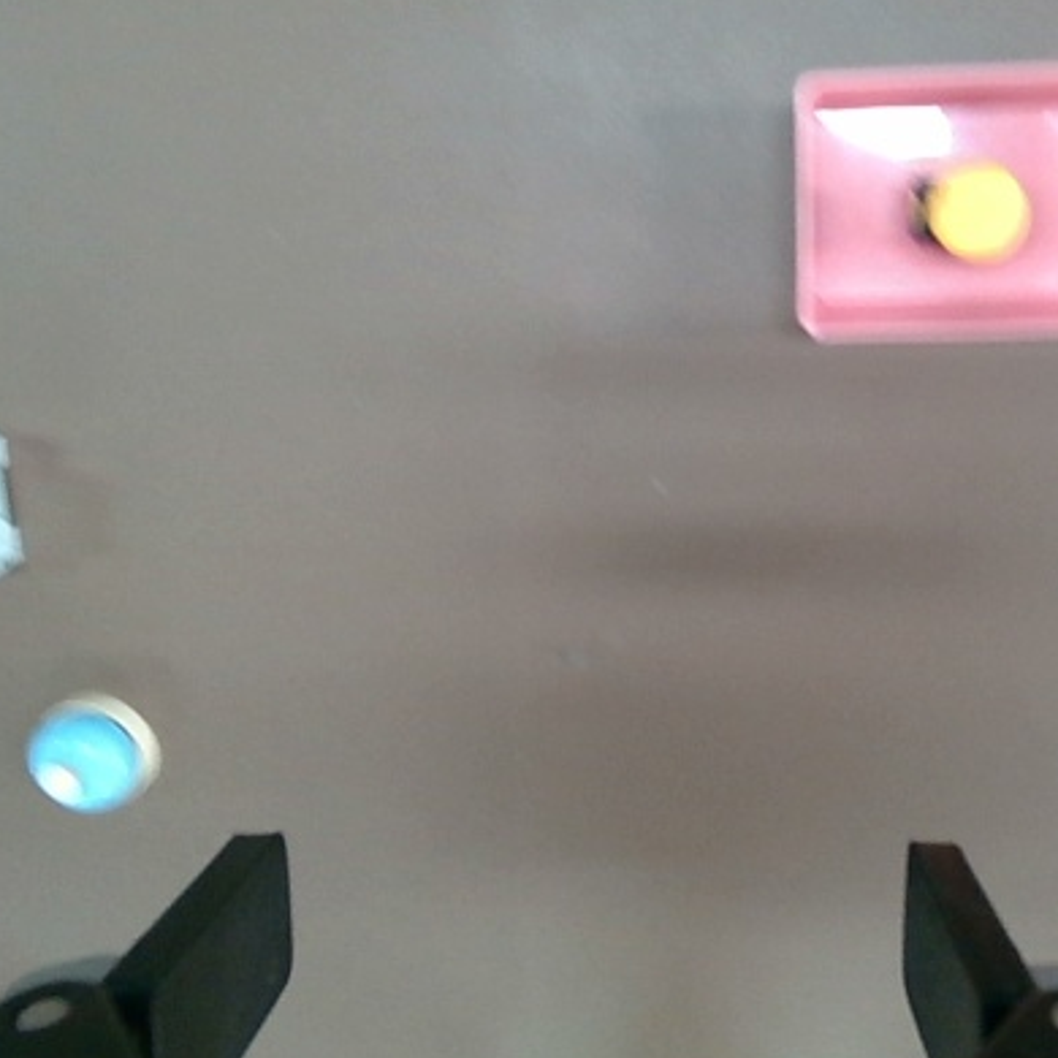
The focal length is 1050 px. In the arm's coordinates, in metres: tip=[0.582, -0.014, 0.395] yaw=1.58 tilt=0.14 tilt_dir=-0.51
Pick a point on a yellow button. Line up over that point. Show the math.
Yellow button: at (975, 204)
Where the gripper would land: (702, 418)
Offset right in the image ≈ 0.116 m
Offset up in the image ≈ 0.106 m
Image right, in the arm's axes = (cos(yaw), sin(yaw)) = (cos(1.58), sin(1.58)) = (-0.009, 1.000)
Image up, in the arm's axes = (-sin(yaw), cos(yaw)) = (-1.000, -0.009)
Move = offset right · image right + offset up · image up = 0.116 · (-0.009, 1.000) + 0.106 · (-1.000, -0.009) = (-0.107, 0.115) m
Target = tip + move = (0.582, -0.014) + (-0.107, 0.115) = (0.475, 0.101) m
Distance to move = √((-0.107)² + 0.115²) = 0.157 m
Lined up already (within 0.02 m)? 0.157 ≥ 0.02, so no
